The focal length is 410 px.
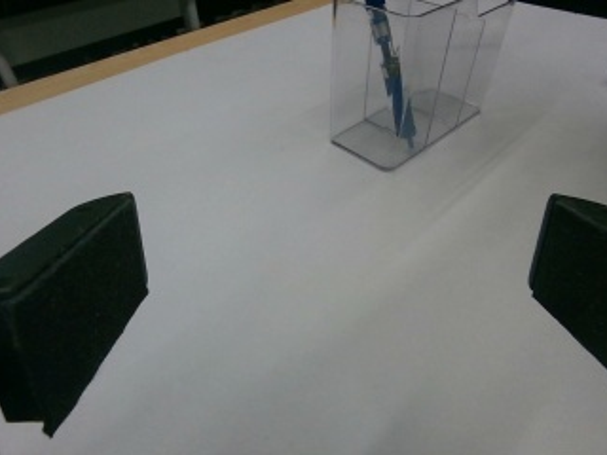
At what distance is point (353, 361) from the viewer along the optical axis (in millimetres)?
185

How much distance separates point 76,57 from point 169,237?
2.106 m

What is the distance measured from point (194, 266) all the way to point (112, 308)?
15.5 centimetres

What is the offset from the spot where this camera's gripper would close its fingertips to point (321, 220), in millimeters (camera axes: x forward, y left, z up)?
(138, 0, 10)

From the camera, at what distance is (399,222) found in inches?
9.74

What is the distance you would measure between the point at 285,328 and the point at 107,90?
12.15 inches

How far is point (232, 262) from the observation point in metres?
0.229

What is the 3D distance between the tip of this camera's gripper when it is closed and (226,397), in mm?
100

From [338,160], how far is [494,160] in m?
0.111

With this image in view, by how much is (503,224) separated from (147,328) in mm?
207

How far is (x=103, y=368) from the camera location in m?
0.185

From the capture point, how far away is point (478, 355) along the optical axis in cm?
18.5

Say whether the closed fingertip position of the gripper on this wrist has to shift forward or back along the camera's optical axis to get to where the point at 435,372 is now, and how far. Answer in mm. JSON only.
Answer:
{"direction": "forward", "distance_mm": 67}

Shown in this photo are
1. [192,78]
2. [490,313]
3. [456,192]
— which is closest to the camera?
[490,313]

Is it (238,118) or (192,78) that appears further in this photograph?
(192,78)

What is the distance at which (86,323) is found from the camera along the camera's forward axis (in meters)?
0.067

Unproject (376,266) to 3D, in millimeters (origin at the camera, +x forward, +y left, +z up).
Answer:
(224, -40, -21)

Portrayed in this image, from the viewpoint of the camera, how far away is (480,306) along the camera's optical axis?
0.668 feet

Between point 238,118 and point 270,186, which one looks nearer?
point 270,186

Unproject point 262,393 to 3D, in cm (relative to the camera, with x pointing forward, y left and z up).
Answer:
(17.5, 1.7, -7.1)

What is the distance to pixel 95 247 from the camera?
2.72 inches

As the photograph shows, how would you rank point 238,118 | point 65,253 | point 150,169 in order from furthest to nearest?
1. point 238,118
2. point 150,169
3. point 65,253

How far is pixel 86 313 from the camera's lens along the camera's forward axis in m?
0.067

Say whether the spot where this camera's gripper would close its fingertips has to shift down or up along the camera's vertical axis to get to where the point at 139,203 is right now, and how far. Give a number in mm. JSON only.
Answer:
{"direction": "up", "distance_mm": 22}

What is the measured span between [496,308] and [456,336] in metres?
0.029

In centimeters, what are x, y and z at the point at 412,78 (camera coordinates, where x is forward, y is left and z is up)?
(24.0, -6.4, 8.7)
